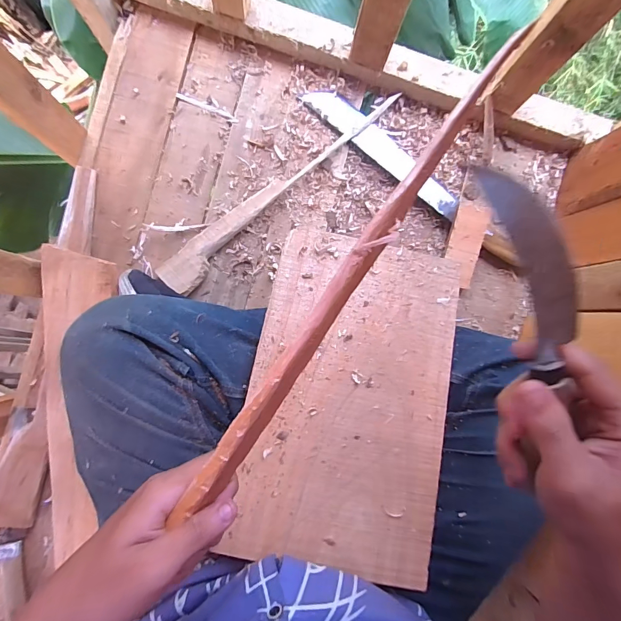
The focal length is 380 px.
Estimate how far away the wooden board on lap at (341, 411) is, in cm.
38.3
